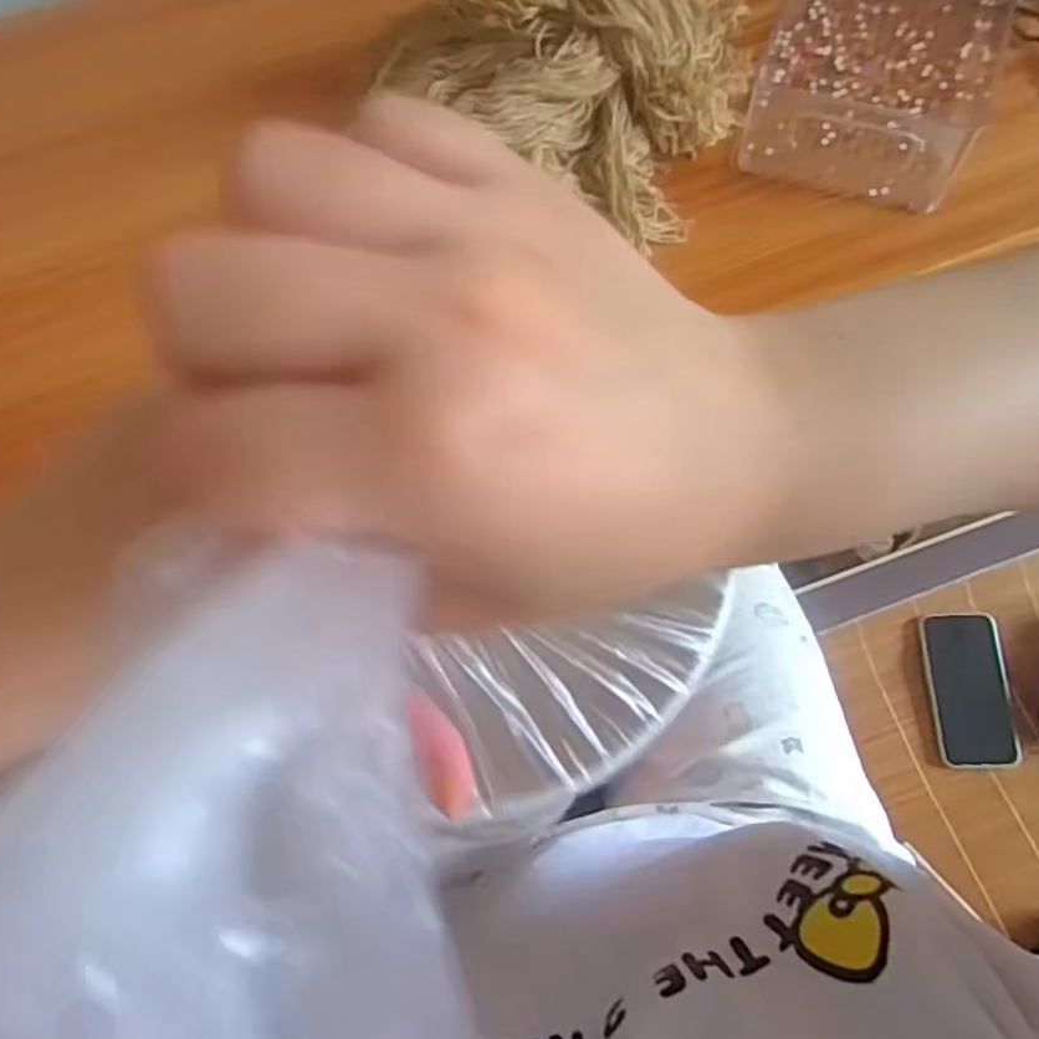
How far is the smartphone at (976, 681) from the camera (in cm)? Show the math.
Opposite edges: (954, 614), (982, 769)
Real span across the view ≈ 15.5 cm
Apparent span = √((982 − 954)² + (769 − 614)²) = 158 px
Focal length ≈ 790 px
Distance = focal length × real span ÷ apparent span = 790 × 15.5 ÷ 158 = 77.5 cm
